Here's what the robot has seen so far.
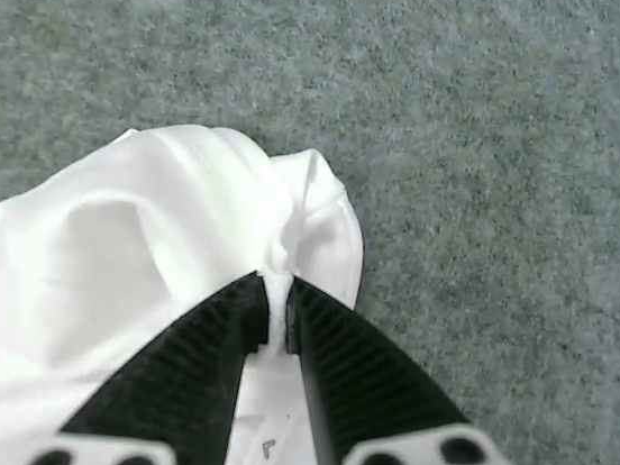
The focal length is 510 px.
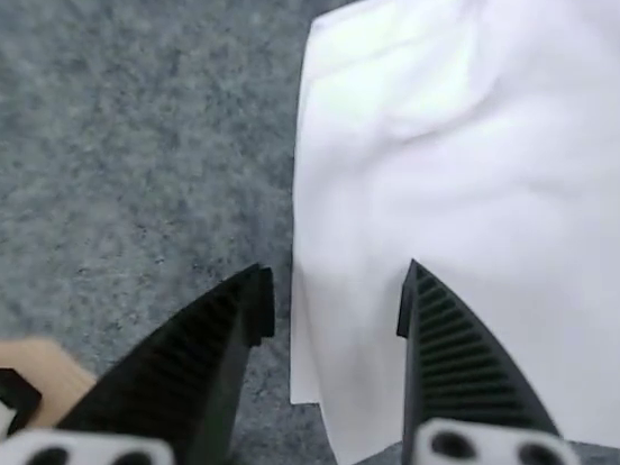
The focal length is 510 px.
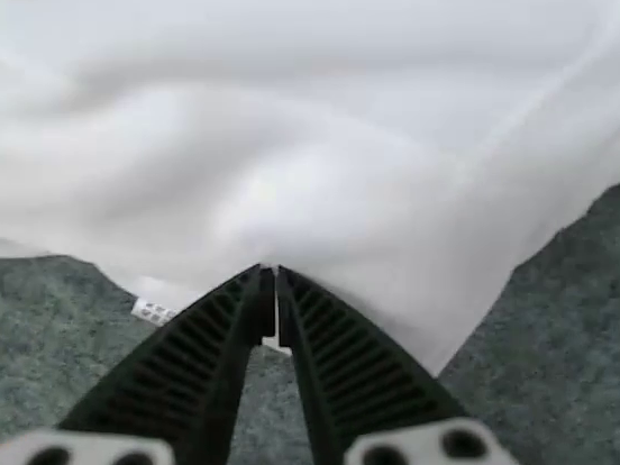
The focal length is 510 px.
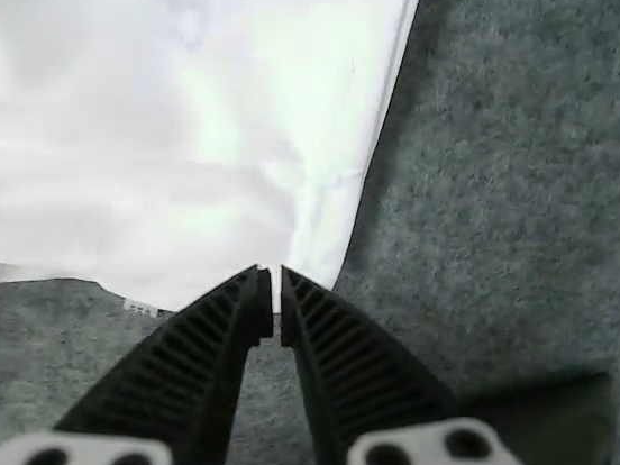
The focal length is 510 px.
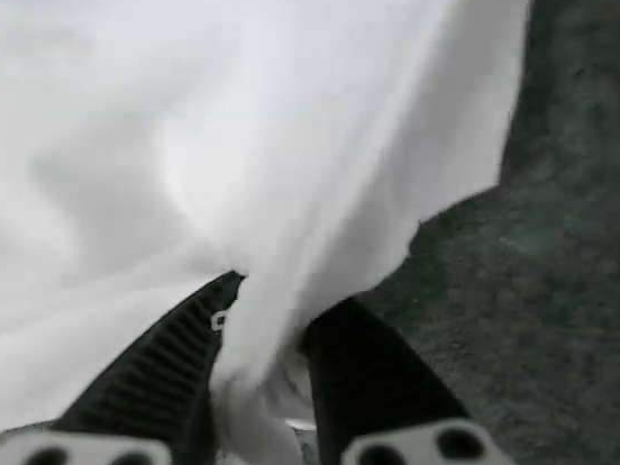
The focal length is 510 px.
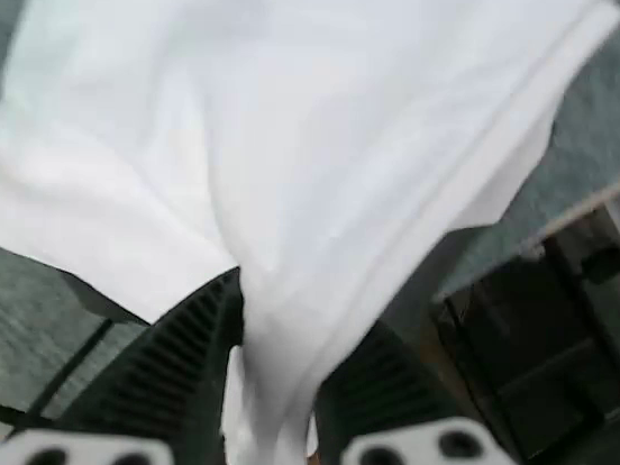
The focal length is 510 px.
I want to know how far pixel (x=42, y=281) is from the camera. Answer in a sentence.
The depth is 9.4 inches.
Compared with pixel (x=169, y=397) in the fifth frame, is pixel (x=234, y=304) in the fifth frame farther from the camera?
yes
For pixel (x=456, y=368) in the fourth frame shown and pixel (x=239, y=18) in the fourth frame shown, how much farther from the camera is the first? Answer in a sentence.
Pixel (x=456, y=368) in the fourth frame shown sits 2.3 inches further back.
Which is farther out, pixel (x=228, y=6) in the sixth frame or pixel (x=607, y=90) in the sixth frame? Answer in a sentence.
Pixel (x=607, y=90) in the sixth frame is further away.
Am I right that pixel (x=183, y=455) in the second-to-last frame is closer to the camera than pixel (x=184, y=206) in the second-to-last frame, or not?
yes
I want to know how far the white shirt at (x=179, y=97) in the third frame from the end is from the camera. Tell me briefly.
7.2 inches, roughly.
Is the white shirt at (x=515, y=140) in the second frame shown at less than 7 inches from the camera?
yes
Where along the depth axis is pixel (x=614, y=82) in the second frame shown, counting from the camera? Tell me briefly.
4.2 inches or so.
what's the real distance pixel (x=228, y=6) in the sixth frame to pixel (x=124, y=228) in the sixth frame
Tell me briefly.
approx 3.5 inches
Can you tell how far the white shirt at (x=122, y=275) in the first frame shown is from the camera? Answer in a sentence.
It's roughly 5.4 inches from the lens.
